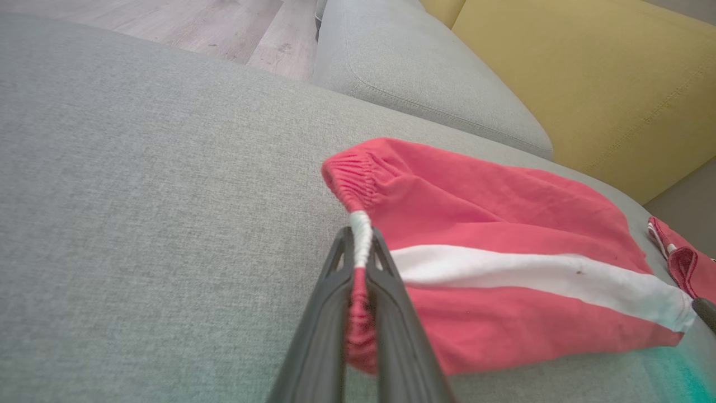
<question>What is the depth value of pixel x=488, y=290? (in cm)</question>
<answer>12.4 centimeters</answer>
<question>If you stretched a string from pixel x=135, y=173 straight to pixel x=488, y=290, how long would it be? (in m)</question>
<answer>0.197 meters</answer>
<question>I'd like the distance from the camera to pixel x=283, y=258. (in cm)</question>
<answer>14.9 centimeters</answer>
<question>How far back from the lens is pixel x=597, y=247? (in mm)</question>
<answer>175 millimeters</answer>
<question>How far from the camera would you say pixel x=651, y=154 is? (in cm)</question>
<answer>57.3 centimeters</answer>
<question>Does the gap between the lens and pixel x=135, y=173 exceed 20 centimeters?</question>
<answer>No</answer>
